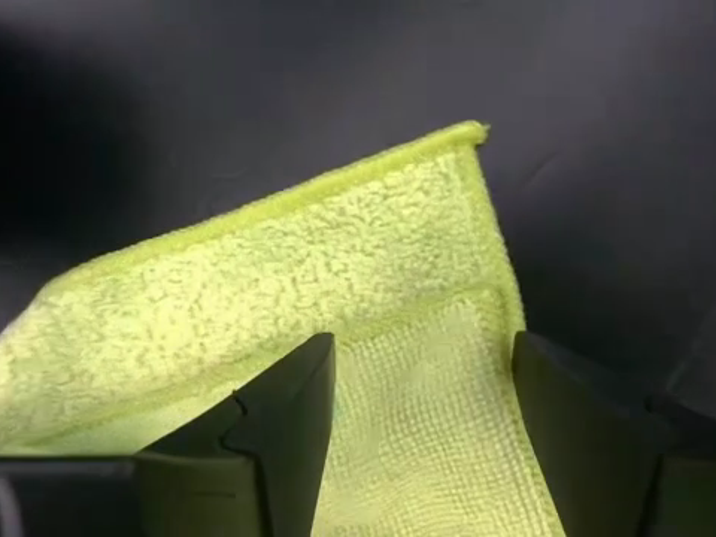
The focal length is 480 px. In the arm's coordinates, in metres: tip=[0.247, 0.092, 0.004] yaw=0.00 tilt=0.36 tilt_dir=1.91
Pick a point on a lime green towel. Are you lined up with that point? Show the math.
Lime green towel: pixel (360, 258)
Spot straight below the gripper: (429, 348)
Gap right in the image ~ -0.018 m
Gap up in the image ~ 0.023 m
Image right, in the arm's axes = (cos(yaw), sin(yaw)) = (cos(0.00), sin(0.00)) = (1.000, 0.000)
Image up, in the arm's axes = (-sin(yaw), cos(yaw)) = (0.000, 1.000)
Move = gap right * image right + gap up * image up = -0.018 * (1.000, 0.000) + 0.023 * (0.000, 1.000) = (-0.018, 0.023) m
Goal = tip + move = (0.247, 0.092) + (-0.018, 0.023) = (0.229, 0.115) m
Length of the move = sqrt((-0.018)**2 + 0.023**2) = 0.029 m
Lined up (within 0.02 m)? 0.029 >= 0.02, so no
